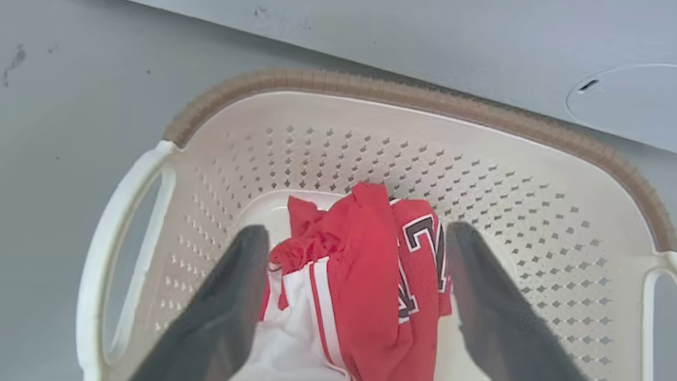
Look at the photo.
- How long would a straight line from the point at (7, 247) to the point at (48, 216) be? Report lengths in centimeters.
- Roughly 3.8 centimeters
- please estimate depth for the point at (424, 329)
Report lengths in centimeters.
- Roughly 31.5 centimeters
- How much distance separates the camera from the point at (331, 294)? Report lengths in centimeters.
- Roughly 31.5 centimeters
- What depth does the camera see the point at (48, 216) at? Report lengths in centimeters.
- Roughly 38.2 centimeters
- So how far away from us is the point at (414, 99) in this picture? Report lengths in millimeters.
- Roughly 267 millimeters
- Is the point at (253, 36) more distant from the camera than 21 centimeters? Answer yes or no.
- Yes
